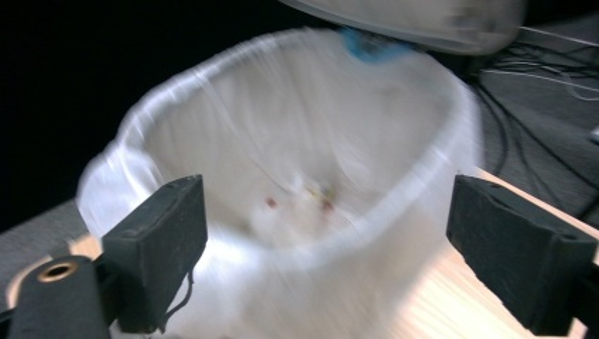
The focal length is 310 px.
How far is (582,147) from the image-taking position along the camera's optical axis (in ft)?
4.093

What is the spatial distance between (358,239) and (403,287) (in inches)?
3.09

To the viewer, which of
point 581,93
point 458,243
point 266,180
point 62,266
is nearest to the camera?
point 62,266

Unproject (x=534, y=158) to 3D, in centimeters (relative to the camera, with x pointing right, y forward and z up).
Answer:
(95.2, 123.0, 4.2)

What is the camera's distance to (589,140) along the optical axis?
4.156 ft

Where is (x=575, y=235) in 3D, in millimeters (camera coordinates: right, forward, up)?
(56, 61, -13)

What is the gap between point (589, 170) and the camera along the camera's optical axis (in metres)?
1.170

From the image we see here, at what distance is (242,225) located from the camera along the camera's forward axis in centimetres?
36.4

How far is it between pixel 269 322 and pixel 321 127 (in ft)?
0.701

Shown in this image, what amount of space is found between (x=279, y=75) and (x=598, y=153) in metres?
1.531

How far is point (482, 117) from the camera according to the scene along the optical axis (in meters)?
1.425

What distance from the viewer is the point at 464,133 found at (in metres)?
0.173

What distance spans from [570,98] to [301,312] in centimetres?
188.9

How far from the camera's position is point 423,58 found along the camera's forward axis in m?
0.217

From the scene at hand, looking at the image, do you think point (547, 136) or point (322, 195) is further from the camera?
point (547, 136)

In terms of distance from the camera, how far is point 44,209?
4.144ft

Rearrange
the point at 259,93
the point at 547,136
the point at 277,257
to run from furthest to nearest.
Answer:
the point at 547,136 > the point at 259,93 > the point at 277,257

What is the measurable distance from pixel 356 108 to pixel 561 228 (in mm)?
222

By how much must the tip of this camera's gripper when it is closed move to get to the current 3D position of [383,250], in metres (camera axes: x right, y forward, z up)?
(0.031, 0.034, -0.032)

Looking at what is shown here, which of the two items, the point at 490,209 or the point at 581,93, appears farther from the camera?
the point at 581,93

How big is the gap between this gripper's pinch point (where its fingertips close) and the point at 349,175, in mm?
235

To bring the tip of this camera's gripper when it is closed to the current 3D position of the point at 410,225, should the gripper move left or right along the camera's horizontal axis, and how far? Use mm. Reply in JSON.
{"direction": "right", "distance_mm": 46}

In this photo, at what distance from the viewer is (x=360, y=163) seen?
0.320 m

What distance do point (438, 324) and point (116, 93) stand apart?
101.1 cm

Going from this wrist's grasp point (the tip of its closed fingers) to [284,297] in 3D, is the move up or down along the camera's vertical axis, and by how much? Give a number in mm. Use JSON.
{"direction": "down", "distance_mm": 49}

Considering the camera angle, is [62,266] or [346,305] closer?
[62,266]

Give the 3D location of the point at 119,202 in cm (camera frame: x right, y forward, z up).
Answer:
(-10.1, 17.2, -1.9)
